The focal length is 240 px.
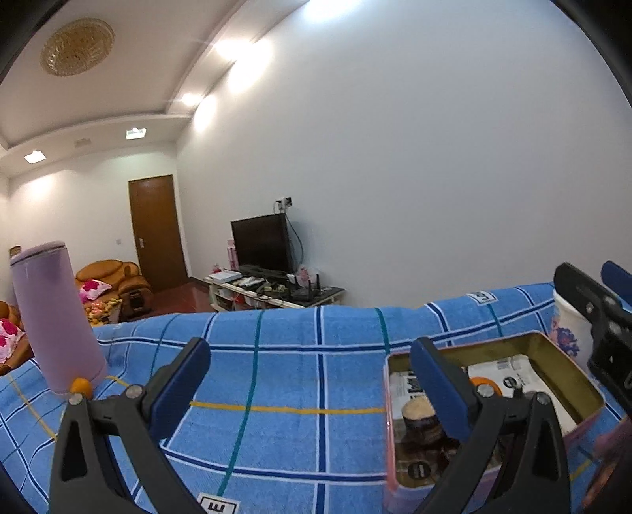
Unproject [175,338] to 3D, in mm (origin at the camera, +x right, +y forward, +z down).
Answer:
(-192, 300, 97)

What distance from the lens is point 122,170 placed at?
3030 millimetres

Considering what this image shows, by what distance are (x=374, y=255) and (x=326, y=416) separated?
124.2 centimetres

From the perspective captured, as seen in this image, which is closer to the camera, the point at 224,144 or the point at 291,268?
the point at 291,268

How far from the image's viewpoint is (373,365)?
249 millimetres

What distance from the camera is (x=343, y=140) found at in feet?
4.28

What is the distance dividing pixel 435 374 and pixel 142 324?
0.42 metres

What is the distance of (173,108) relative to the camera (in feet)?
8.21

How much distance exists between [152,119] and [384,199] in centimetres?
357.5

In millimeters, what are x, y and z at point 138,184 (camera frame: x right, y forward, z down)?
(-3000, 3286, -1524)

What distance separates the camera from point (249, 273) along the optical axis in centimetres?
214.1

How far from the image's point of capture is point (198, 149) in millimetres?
2834

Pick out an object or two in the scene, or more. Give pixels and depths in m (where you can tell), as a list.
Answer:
- tall lilac bottle (55, 316)
- dark cut-topped fruit (419, 414): 0.144 m
- metal tin (569, 367)

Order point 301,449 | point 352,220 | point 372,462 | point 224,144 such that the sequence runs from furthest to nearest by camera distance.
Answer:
point 224,144
point 352,220
point 301,449
point 372,462

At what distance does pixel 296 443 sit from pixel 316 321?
150 mm

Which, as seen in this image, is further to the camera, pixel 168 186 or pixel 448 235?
pixel 168 186

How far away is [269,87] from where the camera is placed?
160.7 cm

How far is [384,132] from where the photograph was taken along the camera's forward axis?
1112 millimetres
